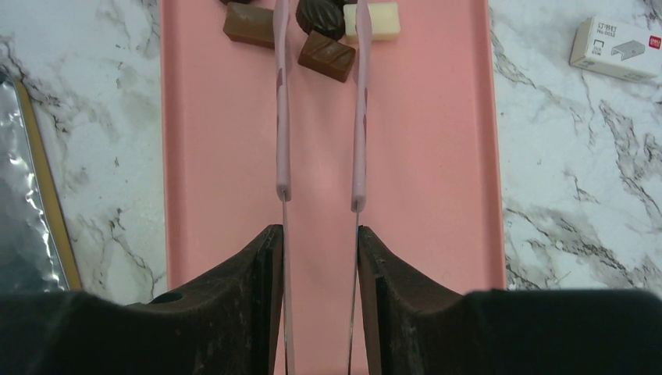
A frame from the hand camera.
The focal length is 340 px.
(1) How far away does the pink tray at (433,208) sit from the point where this was shot?
A: 110 millimetres
B: 51 millimetres
C: 235 millimetres
D: 501 millimetres
Solution: C: 235 millimetres
(2) Determine the left-right offset of the pink tray from the fingertips.
A: left: 75 millimetres
B: right: 75 millimetres
Solution: B: right: 75 millimetres
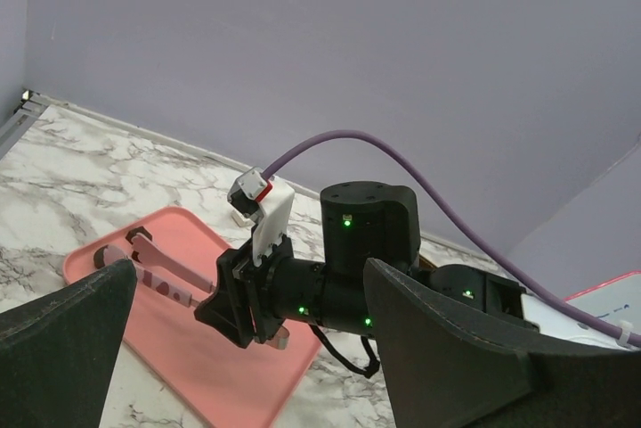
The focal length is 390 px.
(3) How far away does the pink tray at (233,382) sit from the point where this was shot?
A: 841 millimetres
B: 235 millimetres
C: 445 millimetres
D: 124 millimetres
Solution: C: 445 millimetres
(4) Determine the left-right offset of the pink tray from the fingertips.
A: left: 31 millimetres
B: right: 31 millimetres
Solution: A: left: 31 millimetres
